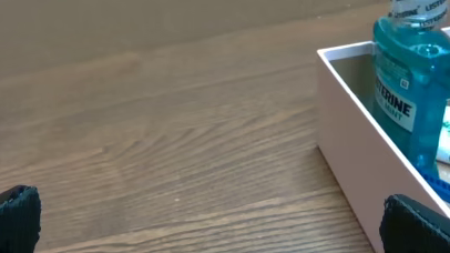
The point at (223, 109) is 0.000m above the table.
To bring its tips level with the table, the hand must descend 0.169m.
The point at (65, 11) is 0.089m above the table.
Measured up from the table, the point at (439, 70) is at 0.124m.
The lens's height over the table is 0.245m.
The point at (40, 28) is 0.071m above the table.
